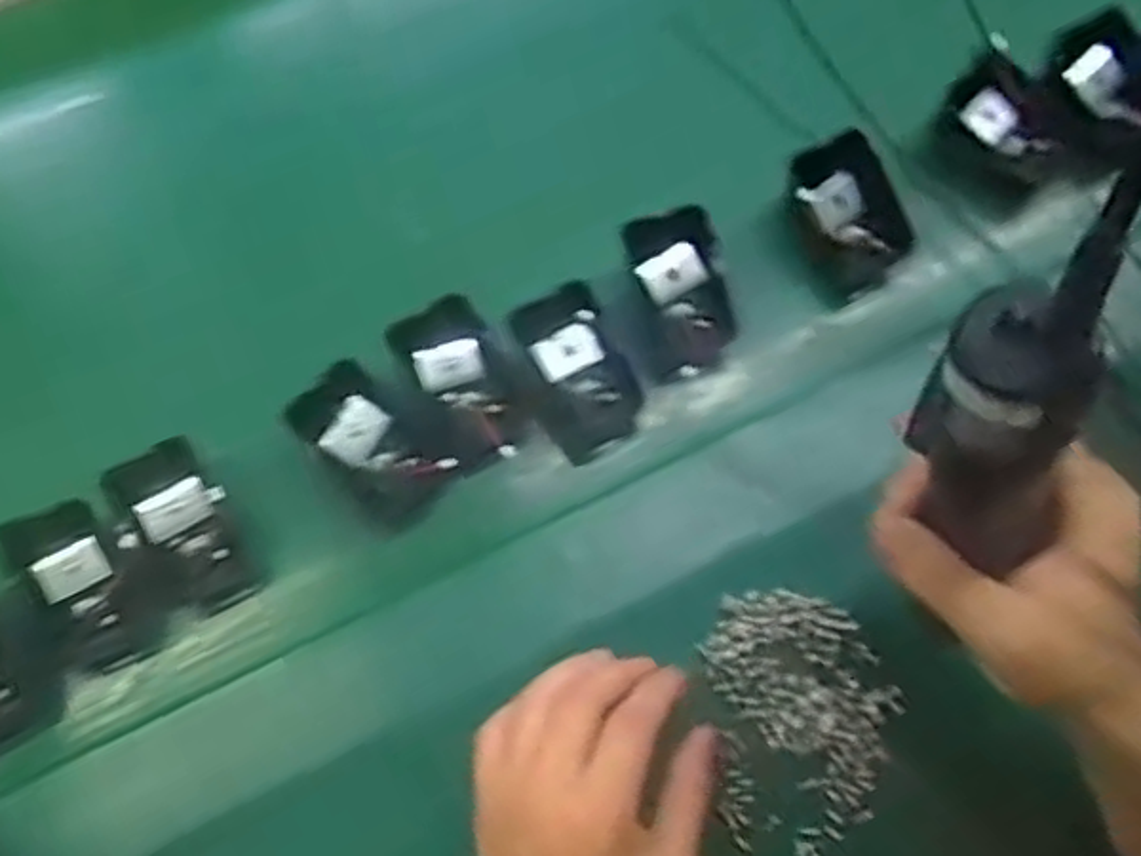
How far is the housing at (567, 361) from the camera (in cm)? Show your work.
Opposite edges: (536, 299), (609, 448)
Actual size ≈ 8.0 cm
Size in the image = √((609 - 536)² + (448 - 299)²) = 166 px
Focal length ≈ 1100 px
Distance from the camera = focal length × actual size / size in the image = 1100 × 8.0 / 166 = 53.0 cm
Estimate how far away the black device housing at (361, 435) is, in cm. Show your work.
Opposite edges: (305, 391), (426, 512)
Actual size ≈ 8.0 cm
Size in the image = √((426 - 305)² + (512 - 391)²) = 171 px
Distance from the camera = focal length × actual size / size in the image = 1100 × 8.0 / 171 = 51.5 cm
